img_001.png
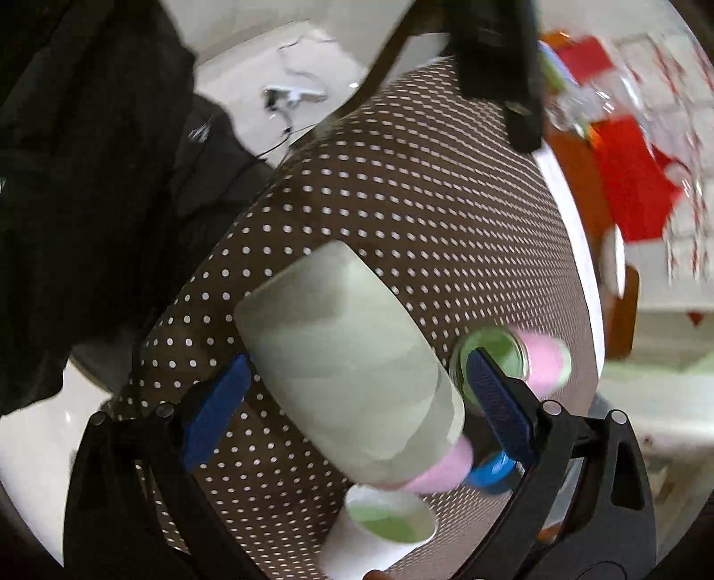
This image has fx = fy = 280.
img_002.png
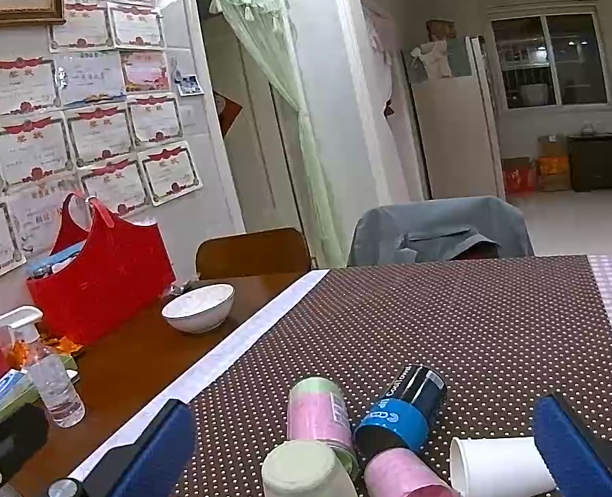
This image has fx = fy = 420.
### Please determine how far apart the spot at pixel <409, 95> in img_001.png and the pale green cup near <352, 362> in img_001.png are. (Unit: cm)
19.3 cm

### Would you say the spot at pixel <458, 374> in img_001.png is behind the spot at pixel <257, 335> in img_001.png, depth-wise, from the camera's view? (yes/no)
yes

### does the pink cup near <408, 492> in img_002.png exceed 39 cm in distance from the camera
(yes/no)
no

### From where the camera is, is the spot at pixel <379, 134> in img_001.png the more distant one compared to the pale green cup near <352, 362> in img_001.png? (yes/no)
yes

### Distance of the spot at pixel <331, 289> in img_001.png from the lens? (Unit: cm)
10.6 cm

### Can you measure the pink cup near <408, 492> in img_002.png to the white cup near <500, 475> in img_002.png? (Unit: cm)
7.7 cm

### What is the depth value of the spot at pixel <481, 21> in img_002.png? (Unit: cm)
414.4 cm

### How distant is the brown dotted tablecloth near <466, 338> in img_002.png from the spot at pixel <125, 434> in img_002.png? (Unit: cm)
52.9 cm

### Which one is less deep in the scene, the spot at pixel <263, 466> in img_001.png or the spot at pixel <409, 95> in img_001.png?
the spot at pixel <263, 466> in img_001.png

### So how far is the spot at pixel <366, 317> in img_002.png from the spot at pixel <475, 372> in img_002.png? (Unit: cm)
26.4 cm

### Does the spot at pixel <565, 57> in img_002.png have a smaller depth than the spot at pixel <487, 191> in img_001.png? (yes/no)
no

